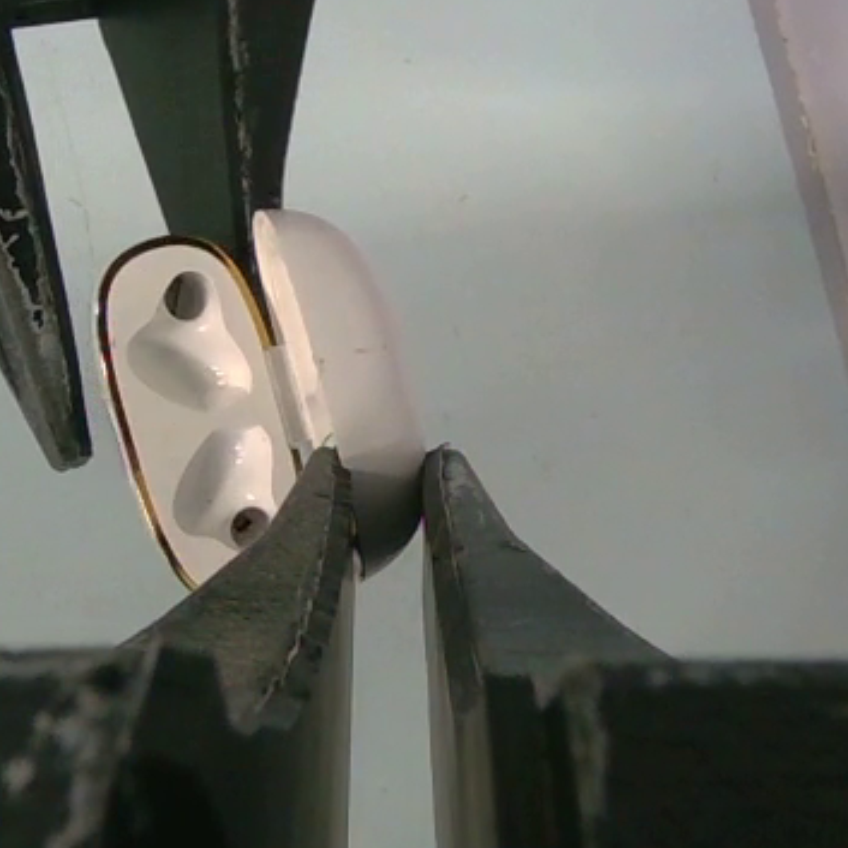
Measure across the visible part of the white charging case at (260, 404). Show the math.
Actual span ≈ 4.1 cm
Edge pixels: (120, 437), (404, 372)
Span in the image = √((404 − 120)² + (437 − 372)²) = 291 px
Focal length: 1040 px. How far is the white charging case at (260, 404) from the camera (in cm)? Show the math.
Distance from the camera = focal length × actual span ÷ span in the image = 1040 × 4.1 ÷ 291 = 14.7 cm
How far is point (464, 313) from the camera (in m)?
0.506
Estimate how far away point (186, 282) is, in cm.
14.8
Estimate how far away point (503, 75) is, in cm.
54.2
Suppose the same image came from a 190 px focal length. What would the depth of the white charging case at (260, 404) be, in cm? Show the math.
Distance from the camera = focal length × actual span ÷ span in the image = 190 × 4.1 ÷ 291 = 2.7 cm
